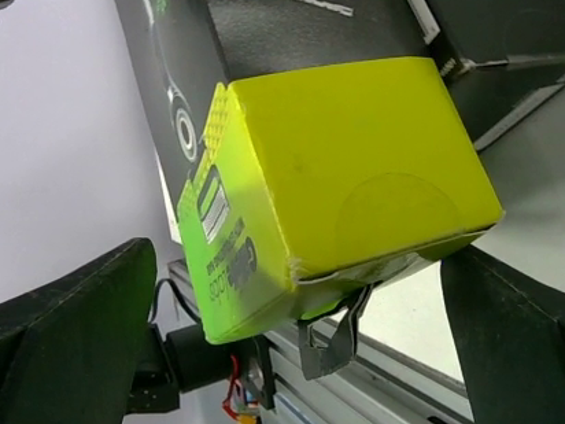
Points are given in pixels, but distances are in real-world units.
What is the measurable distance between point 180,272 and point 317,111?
2.243 feet

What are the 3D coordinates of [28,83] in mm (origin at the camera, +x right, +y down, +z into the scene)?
(-353, -179, 746)

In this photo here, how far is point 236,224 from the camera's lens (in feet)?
0.403

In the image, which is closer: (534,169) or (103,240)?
(534,169)

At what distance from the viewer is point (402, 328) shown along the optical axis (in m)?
0.270

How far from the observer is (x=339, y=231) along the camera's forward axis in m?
0.102

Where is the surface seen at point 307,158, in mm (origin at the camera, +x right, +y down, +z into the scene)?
(5, -11, 106)

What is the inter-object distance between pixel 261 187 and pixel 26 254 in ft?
2.455

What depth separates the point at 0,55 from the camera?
28.69 inches

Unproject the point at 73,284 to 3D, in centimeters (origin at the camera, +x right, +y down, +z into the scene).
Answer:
(-4.2, 1.4, 10.9)

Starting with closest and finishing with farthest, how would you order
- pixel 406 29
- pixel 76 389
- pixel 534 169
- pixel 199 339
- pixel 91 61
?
1. pixel 76 389
2. pixel 406 29
3. pixel 534 169
4. pixel 199 339
5. pixel 91 61

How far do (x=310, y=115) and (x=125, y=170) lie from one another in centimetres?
74.0

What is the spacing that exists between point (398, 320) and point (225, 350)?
1.018 ft

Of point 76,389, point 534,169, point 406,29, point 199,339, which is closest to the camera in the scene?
point 76,389

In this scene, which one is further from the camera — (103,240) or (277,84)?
(103,240)

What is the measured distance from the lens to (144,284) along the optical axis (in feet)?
0.474

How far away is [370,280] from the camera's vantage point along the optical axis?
121mm

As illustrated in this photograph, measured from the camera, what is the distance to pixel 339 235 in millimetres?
102

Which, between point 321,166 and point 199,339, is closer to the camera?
point 321,166

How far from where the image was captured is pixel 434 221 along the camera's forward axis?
0.348 ft

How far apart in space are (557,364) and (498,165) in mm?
119

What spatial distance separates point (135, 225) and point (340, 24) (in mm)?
741

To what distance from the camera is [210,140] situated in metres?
0.129
